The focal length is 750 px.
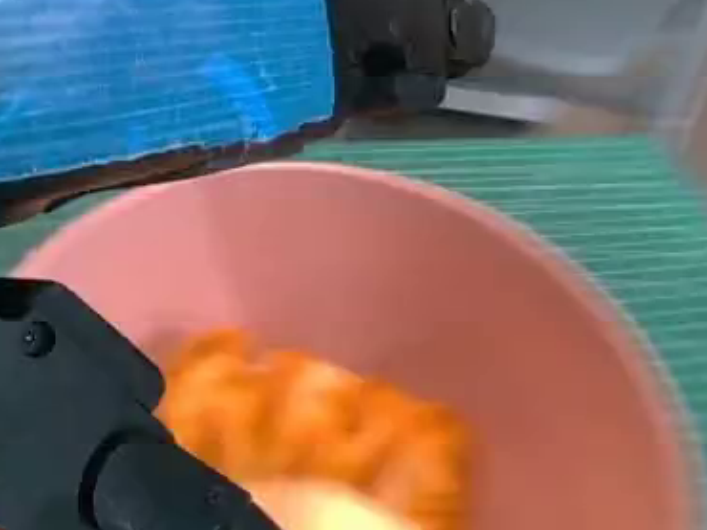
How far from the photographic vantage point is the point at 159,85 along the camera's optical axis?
0.068m

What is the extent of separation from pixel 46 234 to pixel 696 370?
32.1cm

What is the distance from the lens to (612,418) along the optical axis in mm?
236

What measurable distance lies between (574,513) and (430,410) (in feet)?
0.188

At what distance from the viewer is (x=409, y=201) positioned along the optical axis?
0.897 feet

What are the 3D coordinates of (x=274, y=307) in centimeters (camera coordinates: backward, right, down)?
(-28.6, -3.0, 1.6)

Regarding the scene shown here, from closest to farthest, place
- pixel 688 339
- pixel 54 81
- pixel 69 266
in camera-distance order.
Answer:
pixel 54 81, pixel 69 266, pixel 688 339

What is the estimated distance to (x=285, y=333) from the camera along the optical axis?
29.0 centimetres

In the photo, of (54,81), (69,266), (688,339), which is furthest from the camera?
(688,339)

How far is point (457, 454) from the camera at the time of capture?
26.0 centimetres

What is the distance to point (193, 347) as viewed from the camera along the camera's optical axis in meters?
0.261

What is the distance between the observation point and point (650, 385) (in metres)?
0.232

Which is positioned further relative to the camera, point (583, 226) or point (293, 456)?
point (583, 226)

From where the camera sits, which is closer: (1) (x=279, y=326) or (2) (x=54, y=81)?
(2) (x=54, y=81)

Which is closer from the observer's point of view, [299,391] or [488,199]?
[299,391]

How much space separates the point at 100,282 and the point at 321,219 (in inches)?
3.27

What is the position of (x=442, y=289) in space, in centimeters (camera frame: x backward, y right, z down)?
(-28.0, 3.3, 0.9)

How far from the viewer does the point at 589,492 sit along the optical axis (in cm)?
23.3

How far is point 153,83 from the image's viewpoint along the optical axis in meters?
0.067

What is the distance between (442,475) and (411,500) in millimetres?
15

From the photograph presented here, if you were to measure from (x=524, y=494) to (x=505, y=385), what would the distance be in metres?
0.038

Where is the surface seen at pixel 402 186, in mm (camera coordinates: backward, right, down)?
(-273, 18, -28)

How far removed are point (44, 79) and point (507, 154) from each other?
1.419ft
